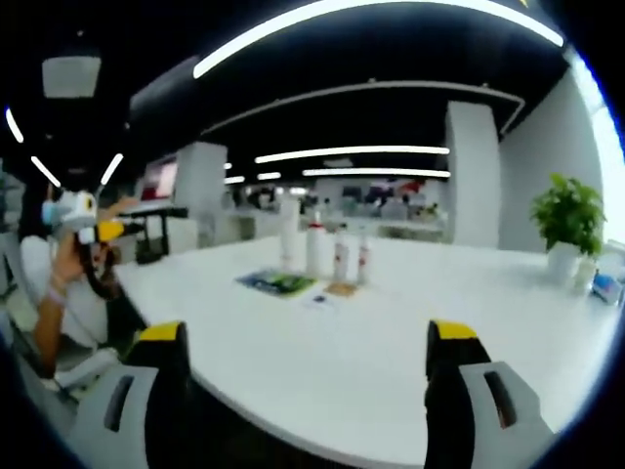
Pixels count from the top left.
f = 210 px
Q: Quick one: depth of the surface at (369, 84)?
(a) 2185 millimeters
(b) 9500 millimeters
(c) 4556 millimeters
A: (a)
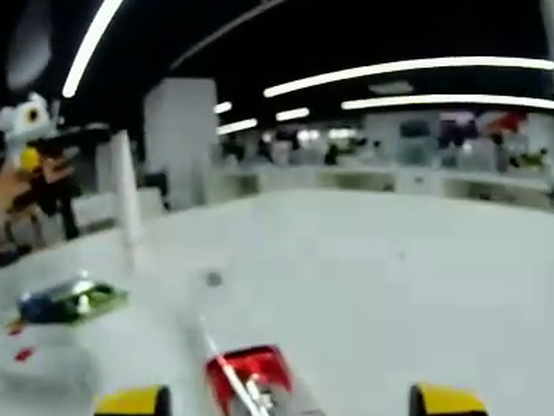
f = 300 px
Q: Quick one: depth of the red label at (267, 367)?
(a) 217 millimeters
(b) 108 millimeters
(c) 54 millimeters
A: (b)
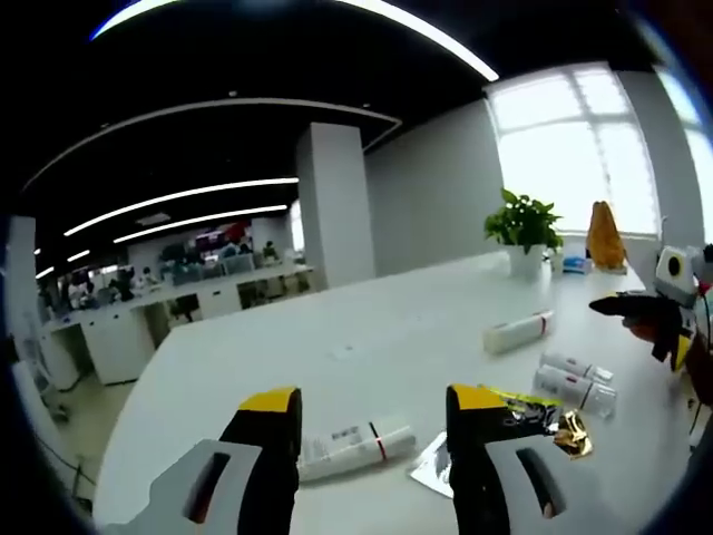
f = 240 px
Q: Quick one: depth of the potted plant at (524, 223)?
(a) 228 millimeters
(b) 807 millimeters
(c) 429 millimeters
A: (b)
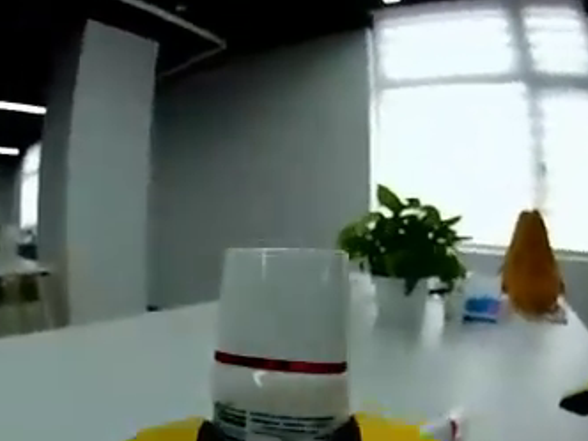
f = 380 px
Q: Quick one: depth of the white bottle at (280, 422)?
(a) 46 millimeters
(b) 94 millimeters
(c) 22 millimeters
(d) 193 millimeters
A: (b)
